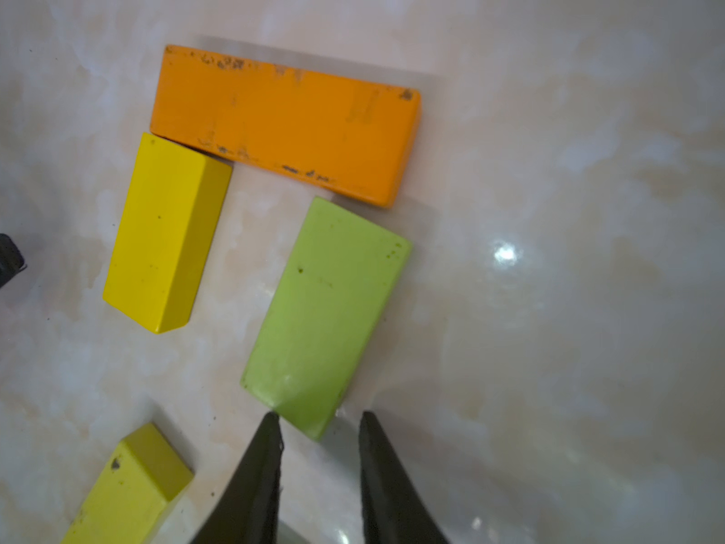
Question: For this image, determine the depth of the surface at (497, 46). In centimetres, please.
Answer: 8.8 centimetres, roughly.

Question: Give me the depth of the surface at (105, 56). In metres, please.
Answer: The depth is 0.116 metres.

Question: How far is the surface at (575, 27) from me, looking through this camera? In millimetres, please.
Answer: Approximately 84 millimetres.

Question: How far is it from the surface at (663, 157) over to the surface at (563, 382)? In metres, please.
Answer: About 0.057 metres apart.

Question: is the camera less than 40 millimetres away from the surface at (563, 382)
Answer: No

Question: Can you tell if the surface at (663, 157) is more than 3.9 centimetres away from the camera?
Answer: Yes

